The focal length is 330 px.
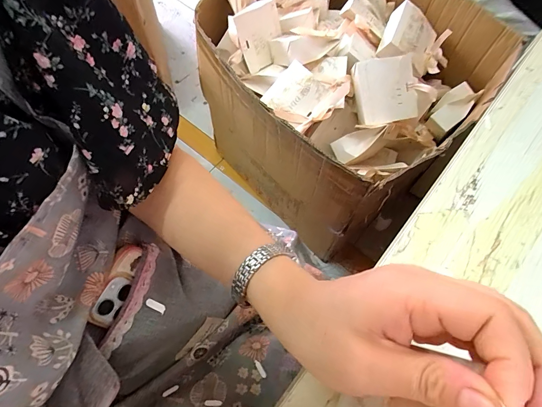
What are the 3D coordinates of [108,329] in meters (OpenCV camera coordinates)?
(-0.148, 0.115, 0.295)

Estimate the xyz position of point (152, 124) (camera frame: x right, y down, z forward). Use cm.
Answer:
(-9.1, -6.1, 25.2)

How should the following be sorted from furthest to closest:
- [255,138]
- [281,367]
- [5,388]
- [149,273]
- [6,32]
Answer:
1. [255,138]
2. [281,367]
3. [149,273]
4. [5,388]
5. [6,32]

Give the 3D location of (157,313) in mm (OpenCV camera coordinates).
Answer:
(-107, 104, 306)

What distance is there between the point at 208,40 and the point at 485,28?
0.631 m

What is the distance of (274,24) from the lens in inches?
29.49

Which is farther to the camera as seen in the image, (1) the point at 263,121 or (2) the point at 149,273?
(1) the point at 263,121

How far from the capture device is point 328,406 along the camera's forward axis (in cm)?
22.1

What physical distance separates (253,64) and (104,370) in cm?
66.8

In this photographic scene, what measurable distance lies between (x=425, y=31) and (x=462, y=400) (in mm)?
828

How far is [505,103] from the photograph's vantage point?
1.118 ft

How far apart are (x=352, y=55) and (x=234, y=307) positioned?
0.573 m

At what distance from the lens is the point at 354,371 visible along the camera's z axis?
14.2cm

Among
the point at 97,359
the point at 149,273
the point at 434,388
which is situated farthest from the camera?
the point at 149,273

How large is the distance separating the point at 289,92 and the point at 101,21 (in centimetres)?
49.5

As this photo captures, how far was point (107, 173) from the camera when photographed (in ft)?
0.710

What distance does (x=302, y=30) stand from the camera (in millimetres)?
679

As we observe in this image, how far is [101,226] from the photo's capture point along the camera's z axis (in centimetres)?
29.4

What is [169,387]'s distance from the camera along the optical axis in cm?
34.4

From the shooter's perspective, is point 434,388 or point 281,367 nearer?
point 434,388

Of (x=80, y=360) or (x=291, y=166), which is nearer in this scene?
(x=80, y=360)

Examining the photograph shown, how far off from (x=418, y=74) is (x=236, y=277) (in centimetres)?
72.3

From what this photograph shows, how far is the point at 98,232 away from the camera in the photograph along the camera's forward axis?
28.8 centimetres
